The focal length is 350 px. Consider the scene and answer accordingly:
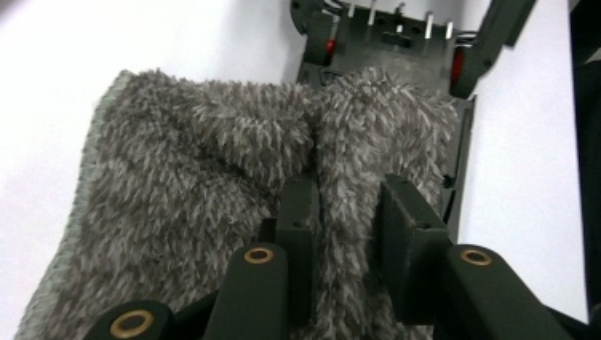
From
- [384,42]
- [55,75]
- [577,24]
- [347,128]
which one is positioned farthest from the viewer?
[577,24]

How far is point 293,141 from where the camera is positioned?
4.06 inches

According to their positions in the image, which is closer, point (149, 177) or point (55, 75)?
point (149, 177)

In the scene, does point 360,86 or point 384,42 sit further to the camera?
point 384,42

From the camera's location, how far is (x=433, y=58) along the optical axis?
0.445 feet

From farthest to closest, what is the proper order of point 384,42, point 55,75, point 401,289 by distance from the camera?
point 55,75 → point 384,42 → point 401,289

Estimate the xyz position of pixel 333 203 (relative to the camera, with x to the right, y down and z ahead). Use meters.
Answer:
(0.009, 0.009, 0.091)

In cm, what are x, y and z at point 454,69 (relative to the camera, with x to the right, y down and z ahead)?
(6.2, -4.0, 13.7)

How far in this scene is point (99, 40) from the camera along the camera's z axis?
169 millimetres

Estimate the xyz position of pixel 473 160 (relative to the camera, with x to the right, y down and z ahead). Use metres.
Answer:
(0.080, -0.004, 0.157)

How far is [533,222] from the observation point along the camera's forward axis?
14.9 cm

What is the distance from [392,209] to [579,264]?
4.70 inches

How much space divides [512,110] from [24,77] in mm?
228

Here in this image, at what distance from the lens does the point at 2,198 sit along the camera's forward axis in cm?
14.6

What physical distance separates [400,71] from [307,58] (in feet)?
0.119

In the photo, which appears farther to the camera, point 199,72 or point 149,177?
point 199,72

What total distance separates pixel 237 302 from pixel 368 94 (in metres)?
0.068

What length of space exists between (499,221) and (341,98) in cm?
10.1

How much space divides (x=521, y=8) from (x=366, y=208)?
105mm

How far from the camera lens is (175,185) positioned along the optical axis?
10.7cm

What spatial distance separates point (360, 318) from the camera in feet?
0.274

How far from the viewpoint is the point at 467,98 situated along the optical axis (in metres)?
0.138

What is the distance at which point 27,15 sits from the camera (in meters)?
0.171
